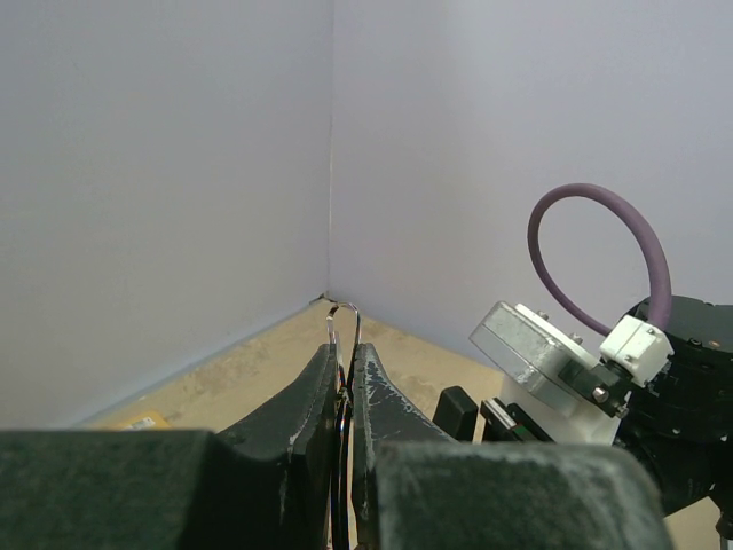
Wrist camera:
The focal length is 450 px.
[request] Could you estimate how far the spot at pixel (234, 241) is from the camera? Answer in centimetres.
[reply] approx. 75.3 cm
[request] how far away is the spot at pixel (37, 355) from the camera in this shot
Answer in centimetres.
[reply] approx. 55.4 cm
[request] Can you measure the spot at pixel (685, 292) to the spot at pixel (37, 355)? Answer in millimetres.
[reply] approx. 845 mm
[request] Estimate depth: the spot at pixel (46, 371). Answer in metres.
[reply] approx. 0.568 m
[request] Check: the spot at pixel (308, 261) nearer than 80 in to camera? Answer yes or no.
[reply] yes
